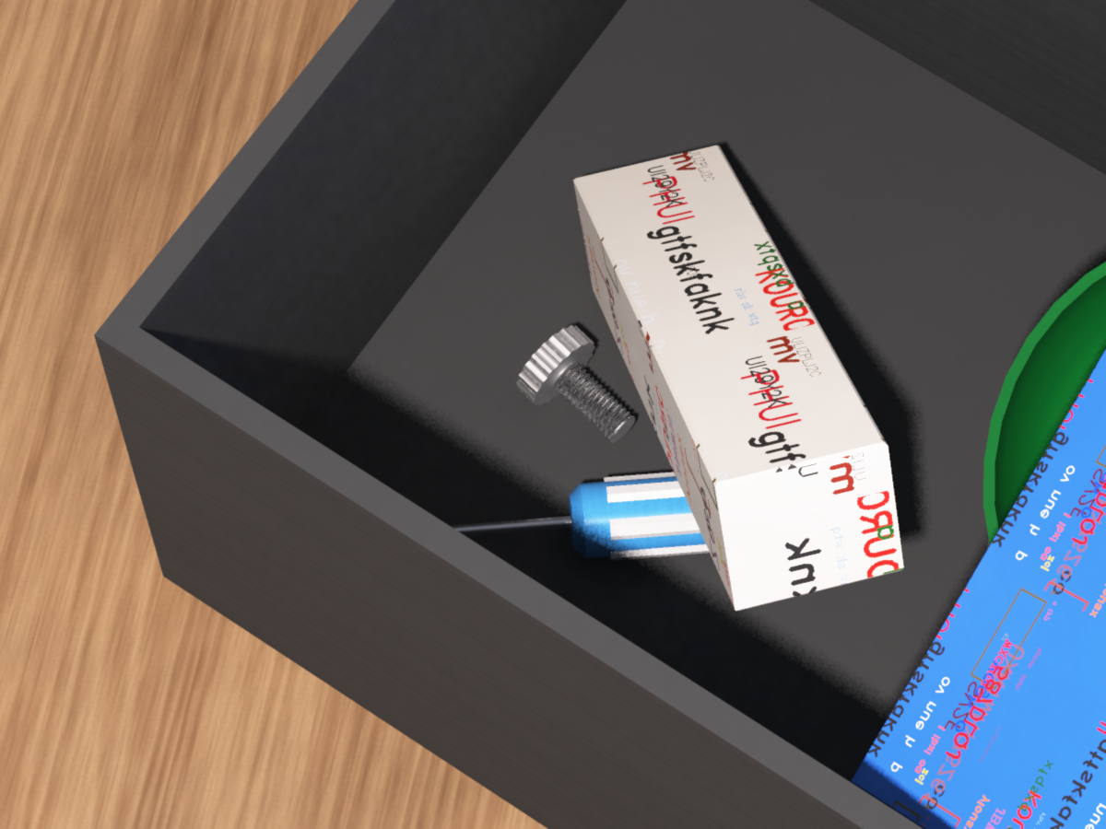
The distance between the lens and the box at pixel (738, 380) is 84.6 cm.
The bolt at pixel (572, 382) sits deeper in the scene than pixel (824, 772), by 19.8 cm.
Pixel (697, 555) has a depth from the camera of 94.5 cm.
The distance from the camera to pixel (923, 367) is 96.7 cm.
